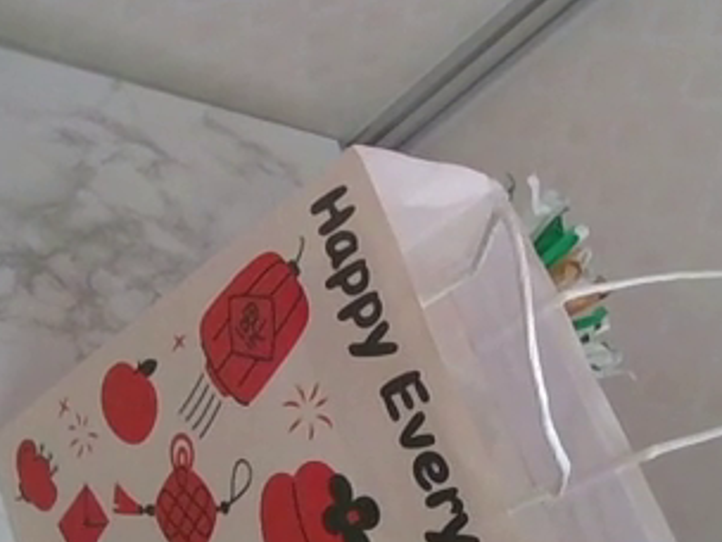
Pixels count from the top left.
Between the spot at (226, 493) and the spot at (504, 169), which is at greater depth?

spot at (504, 169)

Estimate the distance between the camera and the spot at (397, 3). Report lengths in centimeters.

79

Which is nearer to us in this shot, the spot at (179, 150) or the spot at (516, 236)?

spot at (516, 236)

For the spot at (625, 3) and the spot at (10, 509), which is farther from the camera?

spot at (625, 3)

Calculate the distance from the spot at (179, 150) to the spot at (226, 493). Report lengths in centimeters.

40

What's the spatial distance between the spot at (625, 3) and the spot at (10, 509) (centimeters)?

63

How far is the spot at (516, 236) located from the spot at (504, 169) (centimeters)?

46

